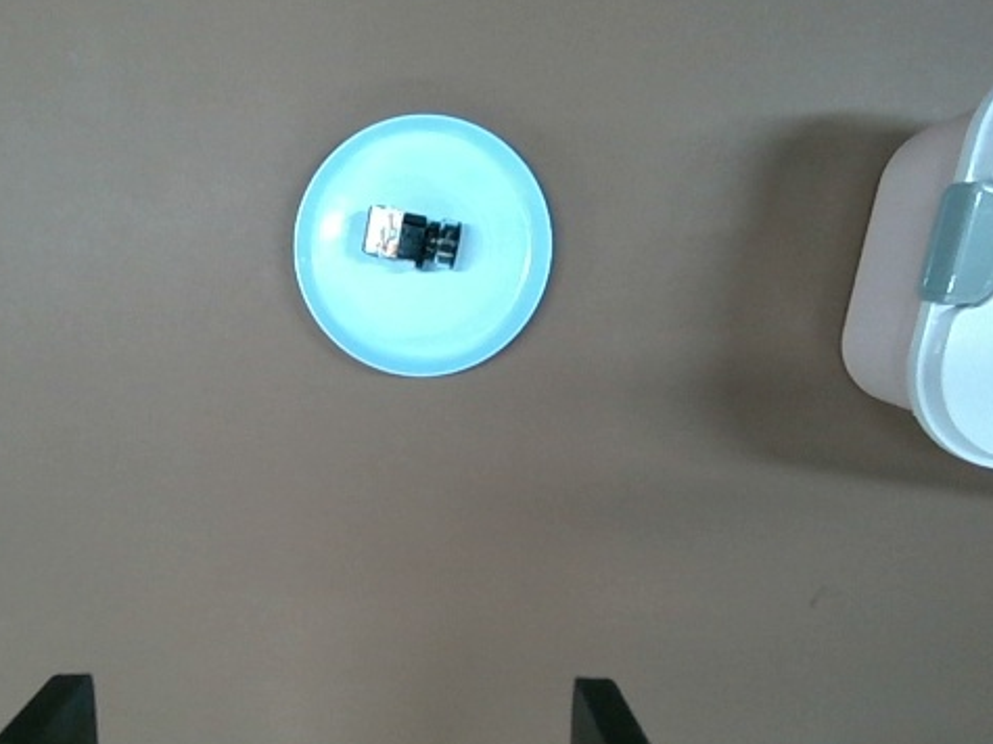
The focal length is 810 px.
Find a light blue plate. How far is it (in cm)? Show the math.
Location: (412, 322)
Edges: (423, 115), (423, 375)
Apparent size = 375 - 115 = 260 px
Physical size ≈ 18.5 cm
Distance = focal length * physical size / apparent size = 810 * 18.5 / 260 = 57.6 cm
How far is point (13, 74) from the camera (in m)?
0.592
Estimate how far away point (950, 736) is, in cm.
64.7
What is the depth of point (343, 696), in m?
0.661
